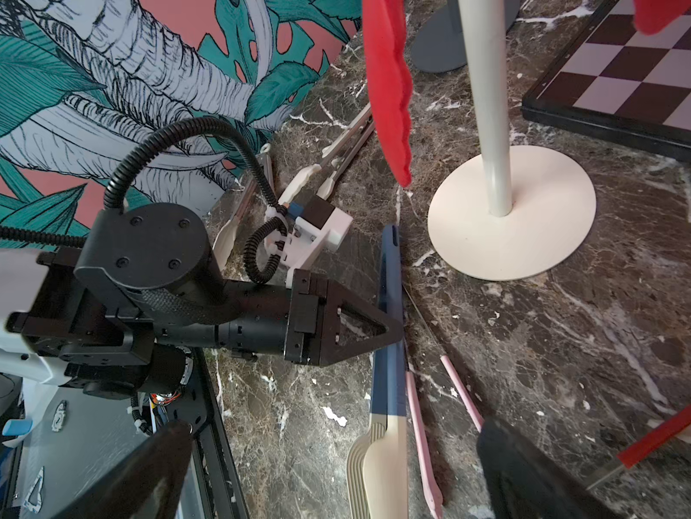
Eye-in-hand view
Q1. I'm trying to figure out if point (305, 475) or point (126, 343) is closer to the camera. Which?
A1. point (126, 343)

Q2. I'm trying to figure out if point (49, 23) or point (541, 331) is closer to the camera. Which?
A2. point (541, 331)

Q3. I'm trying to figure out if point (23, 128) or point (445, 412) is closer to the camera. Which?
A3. point (445, 412)

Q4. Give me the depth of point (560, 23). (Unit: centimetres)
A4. 35.4 cm

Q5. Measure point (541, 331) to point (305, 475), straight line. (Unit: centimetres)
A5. 25.3 cm

